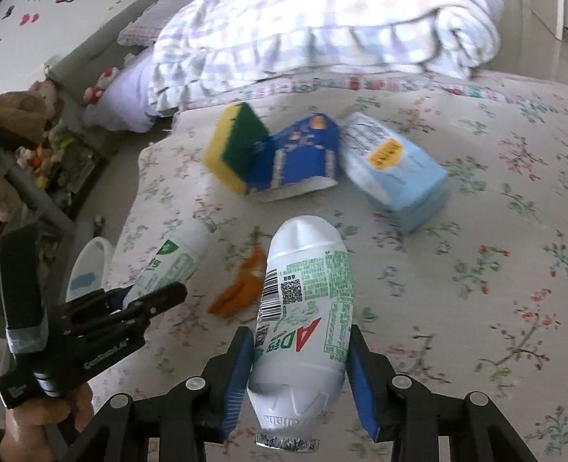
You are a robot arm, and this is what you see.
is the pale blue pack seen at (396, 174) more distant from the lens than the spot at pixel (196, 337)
no
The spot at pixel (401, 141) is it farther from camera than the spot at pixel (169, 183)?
no
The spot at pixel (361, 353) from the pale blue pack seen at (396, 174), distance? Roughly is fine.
13 cm
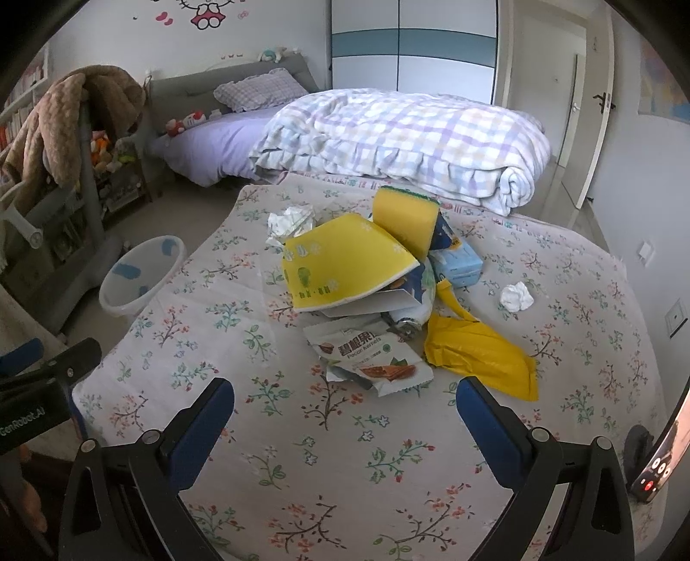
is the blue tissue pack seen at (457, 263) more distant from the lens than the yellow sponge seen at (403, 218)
yes
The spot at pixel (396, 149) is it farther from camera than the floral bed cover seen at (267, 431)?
yes
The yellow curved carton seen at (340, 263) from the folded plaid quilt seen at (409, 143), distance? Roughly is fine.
33 cm
